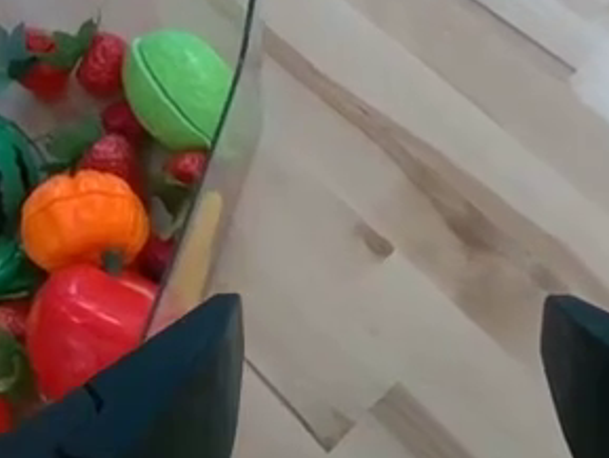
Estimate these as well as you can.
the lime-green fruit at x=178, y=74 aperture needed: 47mm.
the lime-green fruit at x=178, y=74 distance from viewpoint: 317mm.
